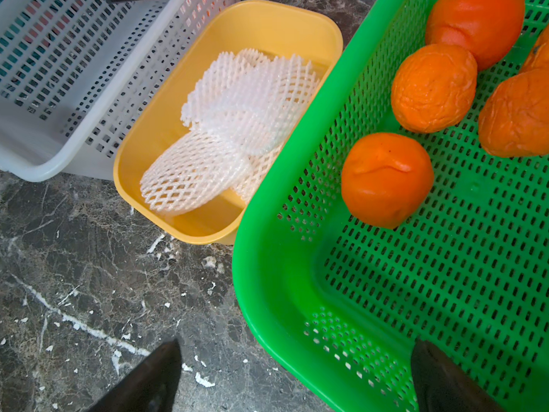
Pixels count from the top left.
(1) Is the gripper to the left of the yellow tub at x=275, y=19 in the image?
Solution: No.
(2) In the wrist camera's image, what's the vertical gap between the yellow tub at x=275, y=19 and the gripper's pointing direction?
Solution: 131 millimeters up in the wrist view.
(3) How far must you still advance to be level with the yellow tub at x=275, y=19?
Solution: Approx. 277 millimeters.
